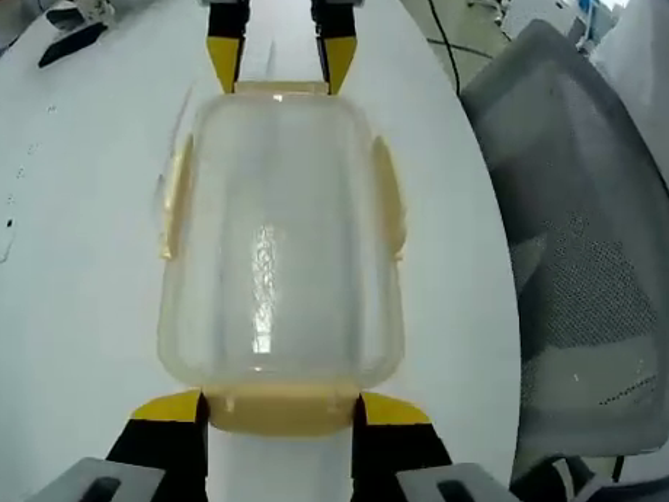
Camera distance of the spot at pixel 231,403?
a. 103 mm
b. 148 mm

a

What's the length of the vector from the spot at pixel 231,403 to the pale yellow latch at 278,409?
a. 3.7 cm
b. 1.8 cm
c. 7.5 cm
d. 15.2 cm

b

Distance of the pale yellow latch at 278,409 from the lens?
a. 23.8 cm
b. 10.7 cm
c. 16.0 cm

b

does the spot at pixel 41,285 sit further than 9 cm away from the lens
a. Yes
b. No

a

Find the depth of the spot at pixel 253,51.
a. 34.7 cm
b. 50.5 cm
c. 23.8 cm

a

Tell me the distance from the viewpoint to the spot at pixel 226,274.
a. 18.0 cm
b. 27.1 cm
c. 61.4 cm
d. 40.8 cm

a

